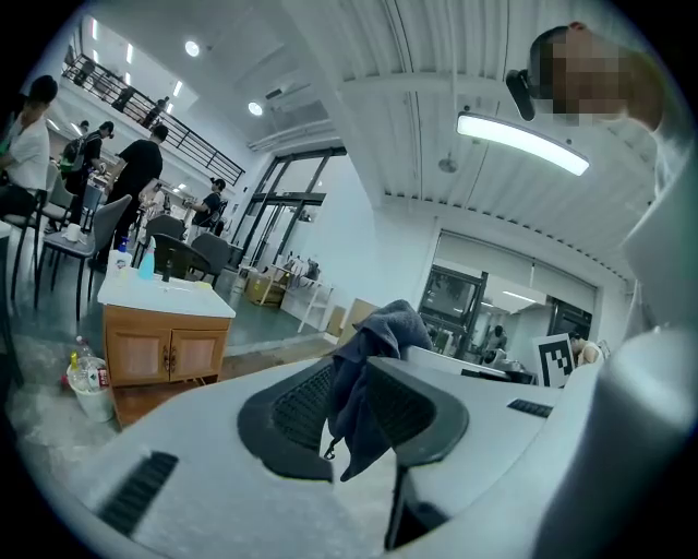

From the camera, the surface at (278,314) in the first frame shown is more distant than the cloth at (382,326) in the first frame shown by 251 centimeters.
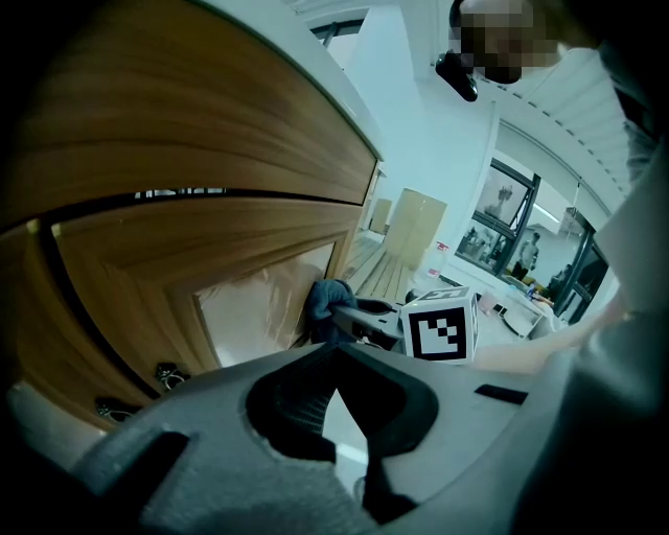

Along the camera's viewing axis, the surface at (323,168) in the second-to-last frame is 423 centimeters out.
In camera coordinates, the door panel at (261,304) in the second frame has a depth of 13 centimeters.
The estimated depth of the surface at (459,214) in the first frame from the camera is 230 centimeters.
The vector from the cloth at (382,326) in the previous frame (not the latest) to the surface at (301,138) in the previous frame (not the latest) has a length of 639 centimeters.
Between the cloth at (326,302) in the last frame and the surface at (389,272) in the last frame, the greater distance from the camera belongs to the surface at (389,272) in the last frame.
